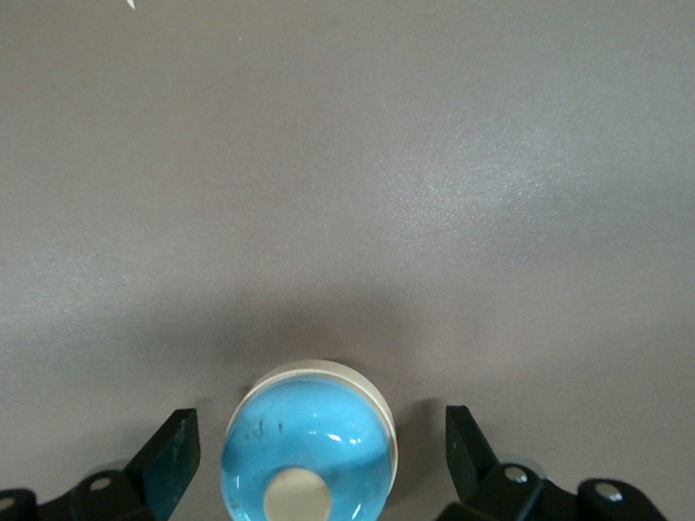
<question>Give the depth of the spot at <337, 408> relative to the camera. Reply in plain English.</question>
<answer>From the lens, the spot at <337, 408> is about 136 millimetres away.</answer>
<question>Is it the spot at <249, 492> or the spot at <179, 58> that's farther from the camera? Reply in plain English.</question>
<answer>As for the spot at <249, 492> and the spot at <179, 58>, the farther away is the spot at <179, 58>.</answer>
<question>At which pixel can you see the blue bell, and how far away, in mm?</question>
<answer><310, 456>, 128 millimetres</answer>
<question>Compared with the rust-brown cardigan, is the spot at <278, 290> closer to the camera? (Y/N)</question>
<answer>There isn't a rust-brown cardigan in this view.</answer>
